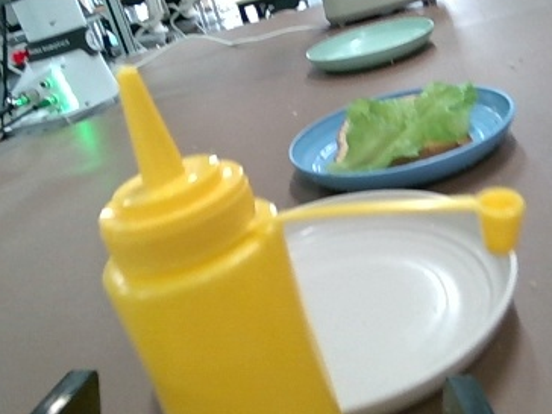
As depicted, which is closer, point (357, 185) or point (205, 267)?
point (205, 267)

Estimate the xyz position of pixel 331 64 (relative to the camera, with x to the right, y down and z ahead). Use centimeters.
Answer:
(8.0, -20.6, 83.6)

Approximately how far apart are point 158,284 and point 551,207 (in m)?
0.309

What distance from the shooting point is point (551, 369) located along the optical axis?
0.824 feet

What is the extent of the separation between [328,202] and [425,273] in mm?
92

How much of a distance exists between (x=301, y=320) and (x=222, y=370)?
23 mm

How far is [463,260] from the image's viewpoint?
0.328 metres

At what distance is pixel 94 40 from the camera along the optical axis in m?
1.108

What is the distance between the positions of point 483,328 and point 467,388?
121 millimetres

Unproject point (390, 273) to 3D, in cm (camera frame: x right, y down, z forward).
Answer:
(6.8, 3.9, 34.5)

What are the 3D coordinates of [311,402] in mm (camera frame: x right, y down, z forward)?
(9, 51, 155)

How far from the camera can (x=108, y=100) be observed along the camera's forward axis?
1.119 meters

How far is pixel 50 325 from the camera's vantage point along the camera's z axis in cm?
42.0

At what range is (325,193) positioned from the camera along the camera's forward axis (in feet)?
1.591

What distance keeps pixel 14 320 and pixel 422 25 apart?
0.704m

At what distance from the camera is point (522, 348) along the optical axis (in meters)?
0.267

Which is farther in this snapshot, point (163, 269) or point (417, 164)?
point (417, 164)

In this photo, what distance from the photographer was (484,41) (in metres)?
0.774

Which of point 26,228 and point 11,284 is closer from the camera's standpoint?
point 11,284

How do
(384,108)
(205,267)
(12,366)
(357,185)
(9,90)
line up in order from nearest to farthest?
1. (205,267)
2. (12,366)
3. (357,185)
4. (384,108)
5. (9,90)

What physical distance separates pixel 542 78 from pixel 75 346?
49.9 cm

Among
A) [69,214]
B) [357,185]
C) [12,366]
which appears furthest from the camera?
[69,214]

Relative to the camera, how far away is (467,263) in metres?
0.323
